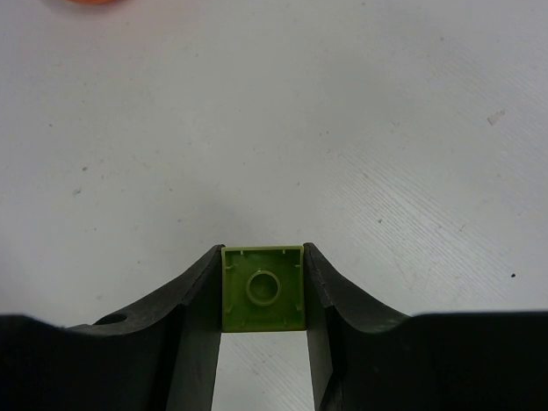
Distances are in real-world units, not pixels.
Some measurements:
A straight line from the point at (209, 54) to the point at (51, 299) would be 12.7 inches long.
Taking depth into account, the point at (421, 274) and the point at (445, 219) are 2.3 inches apart.
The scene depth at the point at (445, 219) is 12.8 inches.
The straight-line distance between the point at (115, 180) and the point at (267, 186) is 6.7 inches.
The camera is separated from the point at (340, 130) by 13.6 inches.
